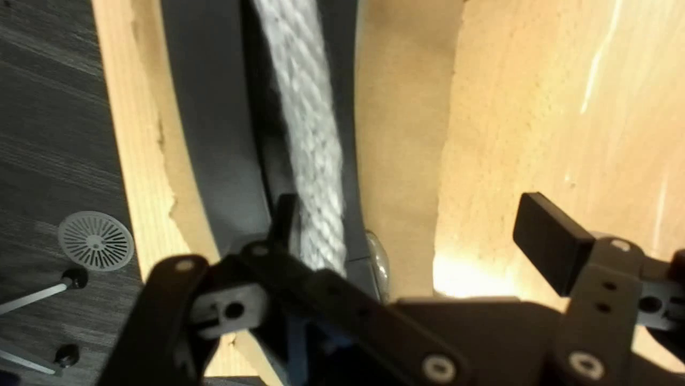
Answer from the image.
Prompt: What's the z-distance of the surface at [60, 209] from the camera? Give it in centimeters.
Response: 123.6 cm

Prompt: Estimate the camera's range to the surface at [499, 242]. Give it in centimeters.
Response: 27.1 cm

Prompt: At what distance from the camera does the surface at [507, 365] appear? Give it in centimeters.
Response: 7.7 cm

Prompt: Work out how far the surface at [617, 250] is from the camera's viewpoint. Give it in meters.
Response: 0.115 m

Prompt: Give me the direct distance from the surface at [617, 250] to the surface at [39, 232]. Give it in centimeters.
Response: 156.9 cm

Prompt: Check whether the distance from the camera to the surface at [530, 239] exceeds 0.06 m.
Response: yes

